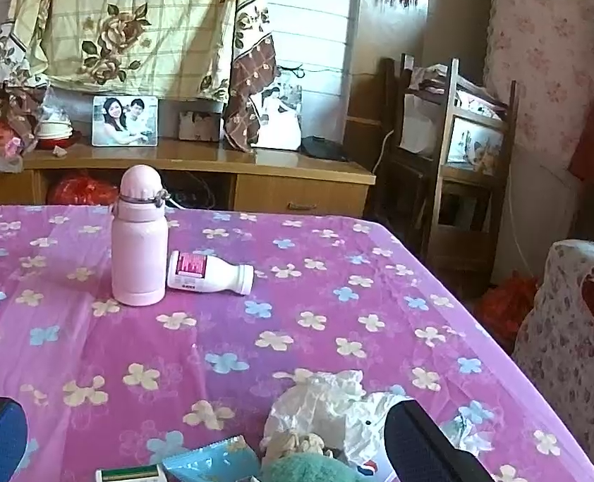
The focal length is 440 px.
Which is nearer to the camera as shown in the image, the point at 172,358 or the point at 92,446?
the point at 92,446

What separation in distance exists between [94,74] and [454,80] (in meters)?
1.323

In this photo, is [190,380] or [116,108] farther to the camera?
[116,108]

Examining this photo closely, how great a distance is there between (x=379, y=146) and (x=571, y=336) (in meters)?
1.228

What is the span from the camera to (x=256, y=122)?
5.451ft

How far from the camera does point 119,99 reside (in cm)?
149.0

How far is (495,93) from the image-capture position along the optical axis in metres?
1.682

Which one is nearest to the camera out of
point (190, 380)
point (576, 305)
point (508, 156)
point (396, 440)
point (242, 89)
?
point (396, 440)

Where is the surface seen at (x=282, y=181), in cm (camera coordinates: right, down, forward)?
(-4.9, -21.6, 157.4)

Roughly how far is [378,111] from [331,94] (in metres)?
0.227

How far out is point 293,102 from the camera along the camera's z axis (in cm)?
178.9

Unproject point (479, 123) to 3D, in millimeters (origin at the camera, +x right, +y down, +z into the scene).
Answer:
(724, -461, 1552)

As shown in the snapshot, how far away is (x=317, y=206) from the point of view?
165.1cm

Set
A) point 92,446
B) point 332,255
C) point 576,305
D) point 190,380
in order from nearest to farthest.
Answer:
point 92,446 < point 190,380 < point 332,255 < point 576,305

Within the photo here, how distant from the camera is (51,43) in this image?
52.03 inches

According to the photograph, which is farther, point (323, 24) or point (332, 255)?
point (323, 24)

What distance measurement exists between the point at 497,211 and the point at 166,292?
1529mm

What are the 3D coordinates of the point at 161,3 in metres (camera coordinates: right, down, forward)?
(-0.447, -0.896, 1.382)

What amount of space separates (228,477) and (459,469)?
0.832 feet

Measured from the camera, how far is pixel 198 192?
1.607 metres

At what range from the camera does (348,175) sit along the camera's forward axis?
1.636m

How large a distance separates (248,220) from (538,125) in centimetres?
147.3

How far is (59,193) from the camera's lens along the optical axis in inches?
53.66
